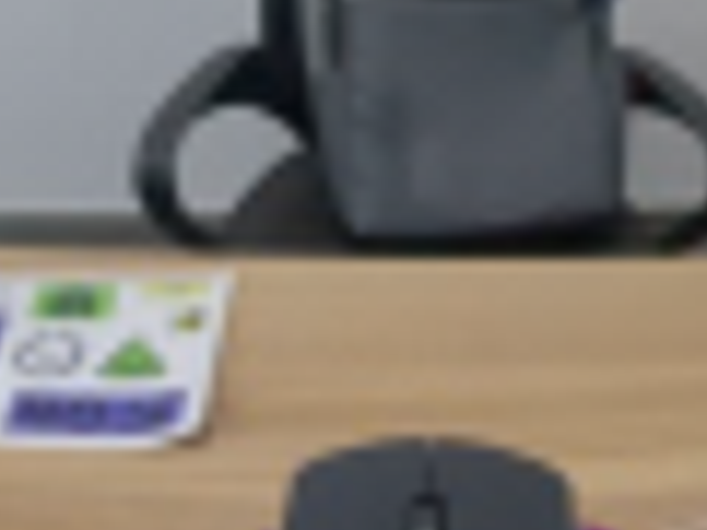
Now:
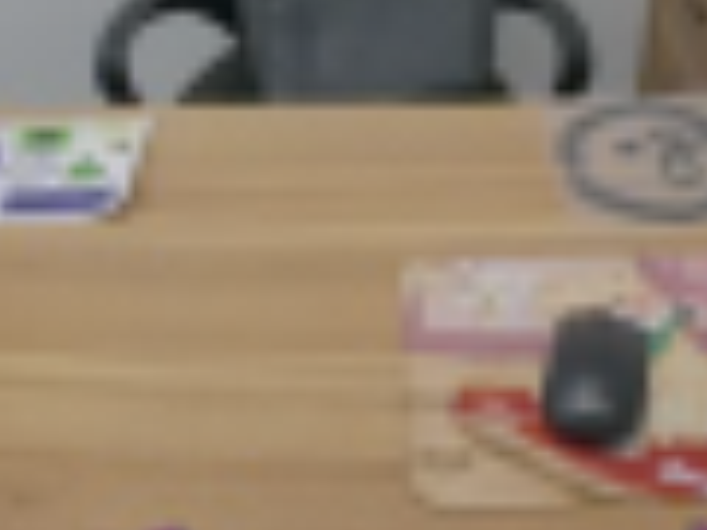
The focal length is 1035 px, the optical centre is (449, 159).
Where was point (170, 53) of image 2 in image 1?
[224, 157]
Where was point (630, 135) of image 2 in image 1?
out of view
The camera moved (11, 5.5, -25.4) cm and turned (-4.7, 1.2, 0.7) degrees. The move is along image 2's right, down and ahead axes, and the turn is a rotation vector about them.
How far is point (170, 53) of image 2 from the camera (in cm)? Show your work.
Same point in image 1: (224, 157)
Lens distortion: too large to triangulate
Depth by eye: about 202.8 cm
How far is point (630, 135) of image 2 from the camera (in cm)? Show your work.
Same point in image 1: out of view, so can't triangulate
Depth by eye: about 83.8 cm
